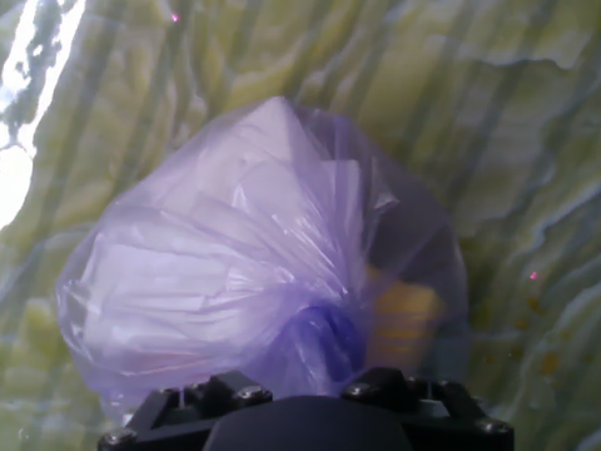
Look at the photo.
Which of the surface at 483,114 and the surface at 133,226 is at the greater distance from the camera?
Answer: Measured from the camera, the farther of the surface at 483,114 and the surface at 133,226 is the surface at 483,114.
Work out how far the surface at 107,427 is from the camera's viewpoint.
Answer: Measured from the camera, the surface at 107,427 is 41.0 cm away.
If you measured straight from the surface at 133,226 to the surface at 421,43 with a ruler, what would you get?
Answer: Straight-line distance, the surface at 133,226 to the surface at 421,43: 20.1 cm.
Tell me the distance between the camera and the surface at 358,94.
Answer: From where the picture was taken, the surface at 358,94 is about 34.8 cm away.
